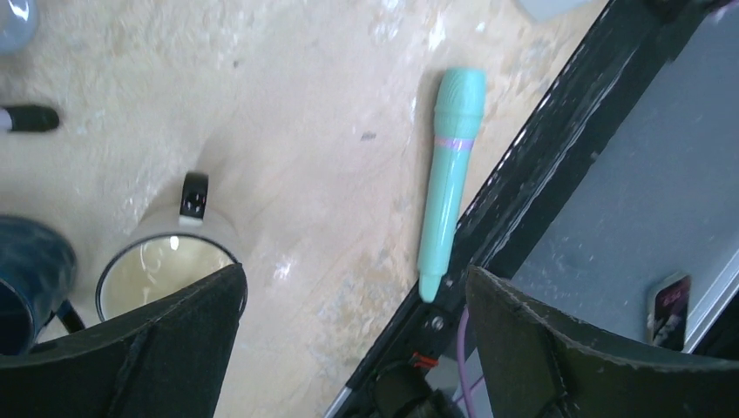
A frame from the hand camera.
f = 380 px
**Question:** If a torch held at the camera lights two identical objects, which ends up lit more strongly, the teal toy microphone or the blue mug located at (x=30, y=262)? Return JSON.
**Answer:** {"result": "the blue mug"}

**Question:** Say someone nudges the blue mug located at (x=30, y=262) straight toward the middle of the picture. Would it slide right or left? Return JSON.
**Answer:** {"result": "right"}

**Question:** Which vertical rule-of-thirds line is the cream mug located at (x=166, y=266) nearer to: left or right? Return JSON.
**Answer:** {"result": "left"}

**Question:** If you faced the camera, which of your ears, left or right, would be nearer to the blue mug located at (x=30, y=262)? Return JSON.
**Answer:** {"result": "right"}

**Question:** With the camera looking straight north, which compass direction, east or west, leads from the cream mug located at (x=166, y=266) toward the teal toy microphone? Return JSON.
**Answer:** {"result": "east"}

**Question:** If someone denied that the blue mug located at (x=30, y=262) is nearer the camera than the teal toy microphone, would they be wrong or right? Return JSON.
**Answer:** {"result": "wrong"}

